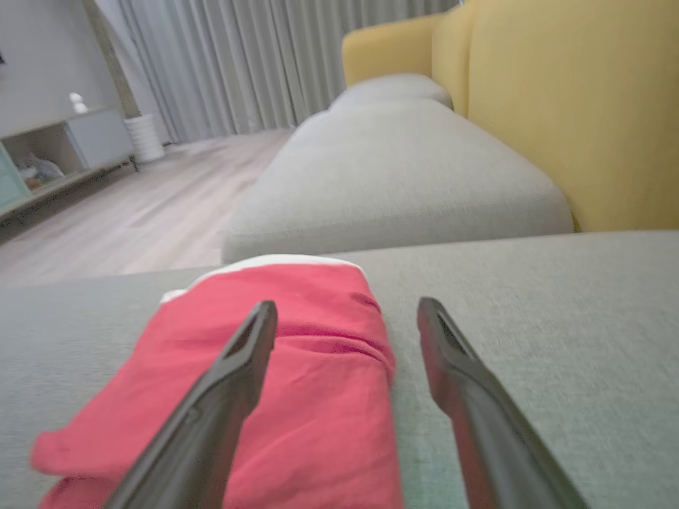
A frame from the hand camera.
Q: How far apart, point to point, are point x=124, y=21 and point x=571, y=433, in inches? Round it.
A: That's roughly 172in.
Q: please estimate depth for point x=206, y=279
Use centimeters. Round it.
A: It's 24cm away.
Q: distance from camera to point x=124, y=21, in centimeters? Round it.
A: That's 329cm.
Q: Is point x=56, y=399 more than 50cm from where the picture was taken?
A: no
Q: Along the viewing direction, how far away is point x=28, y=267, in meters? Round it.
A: 1.48m, roughly.
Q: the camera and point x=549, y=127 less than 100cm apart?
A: yes
